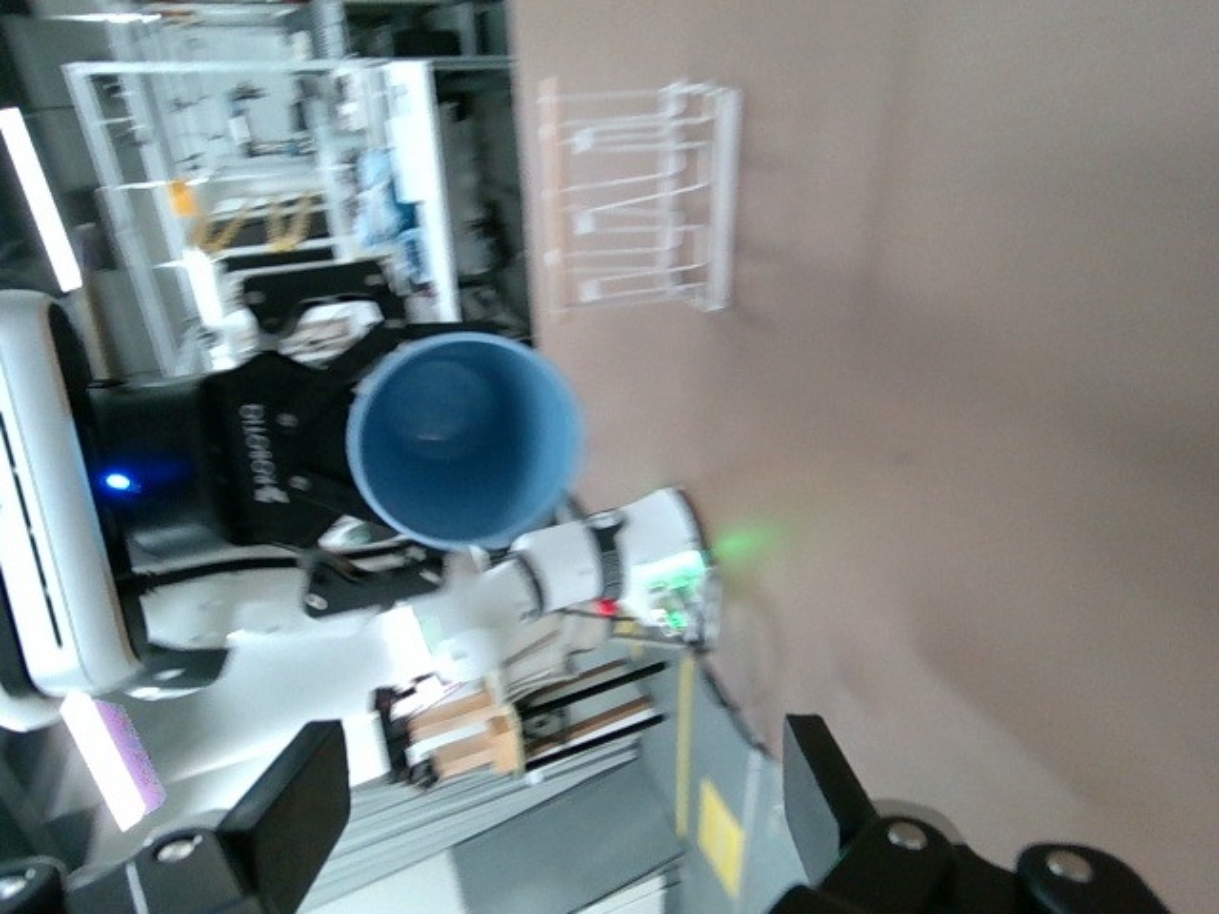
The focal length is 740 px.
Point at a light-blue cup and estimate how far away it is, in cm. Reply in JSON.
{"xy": [463, 423], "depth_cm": 25.8}
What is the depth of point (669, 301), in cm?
100.7
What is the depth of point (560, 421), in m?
0.238
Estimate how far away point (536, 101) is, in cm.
134.5
